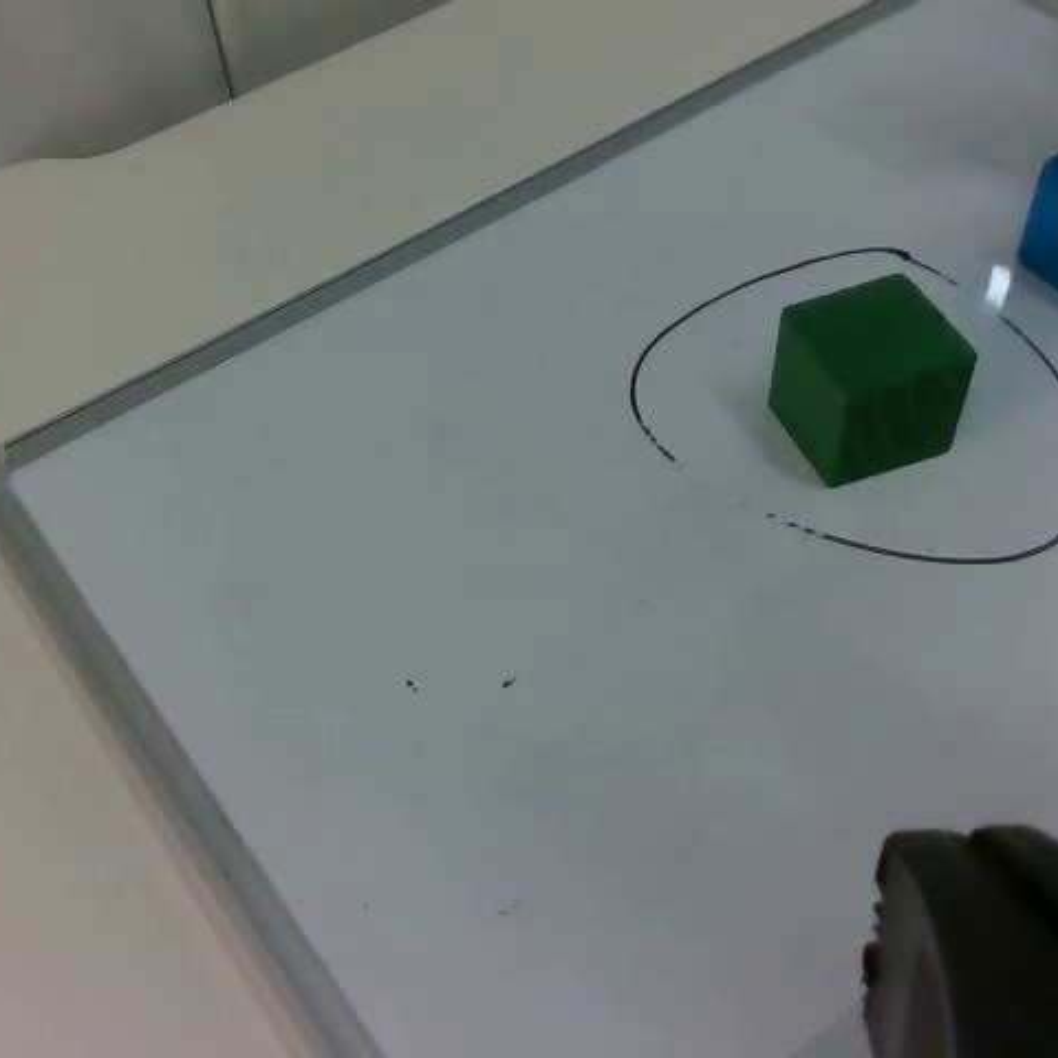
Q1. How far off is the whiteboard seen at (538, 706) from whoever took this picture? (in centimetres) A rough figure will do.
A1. Depth: 45 centimetres.

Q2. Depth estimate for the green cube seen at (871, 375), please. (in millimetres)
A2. The green cube seen at (871, 375) sits about 464 millimetres away.

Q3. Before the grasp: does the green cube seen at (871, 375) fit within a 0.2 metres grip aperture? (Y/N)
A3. Y

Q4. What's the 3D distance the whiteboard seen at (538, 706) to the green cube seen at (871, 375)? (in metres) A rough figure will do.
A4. They're about 0.16 metres apart.

